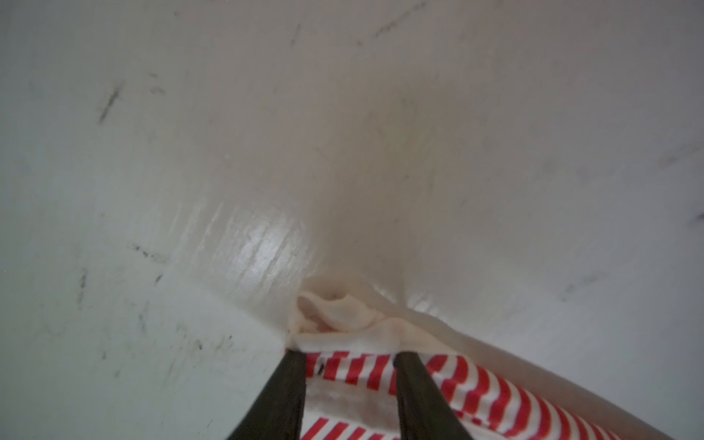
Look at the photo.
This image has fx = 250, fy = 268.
(1) Is the spot at (387, 389) or the spot at (290, 18) the nearer one?
Solution: the spot at (290, 18)
(2) How far does the camera sit from the spot at (231, 42)?
Solution: 2.6 in
(3) Please tell me the depth of the spot at (315, 247) as seen from the camera.
Solution: 3.3 in
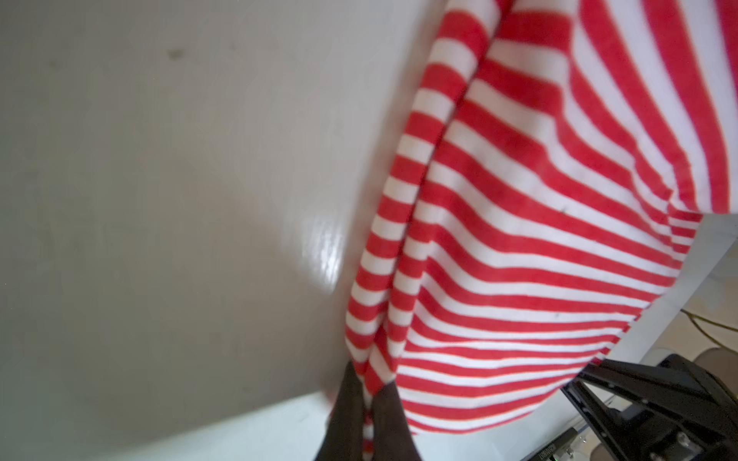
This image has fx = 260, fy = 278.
(4) Is the spot at (594, 419) or the spot at (444, 396) the nearer one?
Solution: the spot at (444, 396)
(5) How far does the camera sit from the spot at (597, 246)?
Solution: 3.6 in
(6) Please tell me the depth of the spot at (205, 425) as seen from the camera.
Solution: 3.0 in
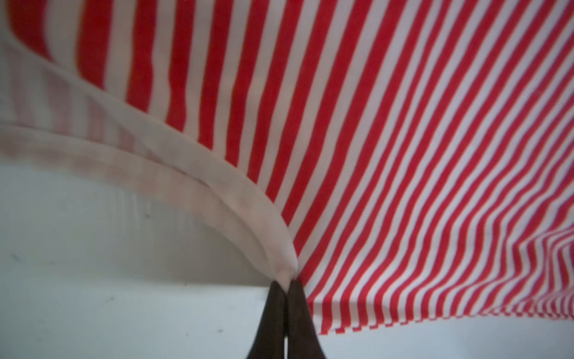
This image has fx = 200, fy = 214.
(7) Is the spot at (330, 343) or the spot at (199, 46) the nearer one?
Solution: the spot at (199, 46)
(8) How far does the camera sit from the spot at (522, 43)?
Solution: 2.8 in
(9) Please tell me the depth of the spot at (444, 231) as seen from the camera.
Solution: 4.0 in
